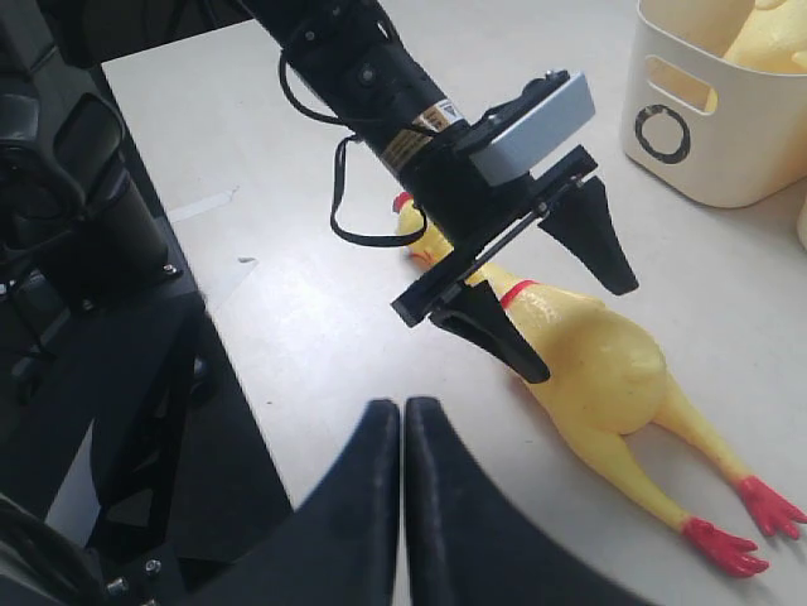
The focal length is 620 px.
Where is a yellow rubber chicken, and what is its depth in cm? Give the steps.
Pixel: (612, 385)
Opposite edges: (579, 456), (671, 376)
Size in pixels = √((671 - 579)² + (456 - 376)²) = 122 px
True size ≈ 7.8 cm
Distance = focal length · true size / size in pixels = 620 · 7.8 / 122 = 39.6 cm
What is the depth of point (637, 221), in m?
0.574
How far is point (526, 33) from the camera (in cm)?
82.8
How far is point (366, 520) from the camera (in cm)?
7.5
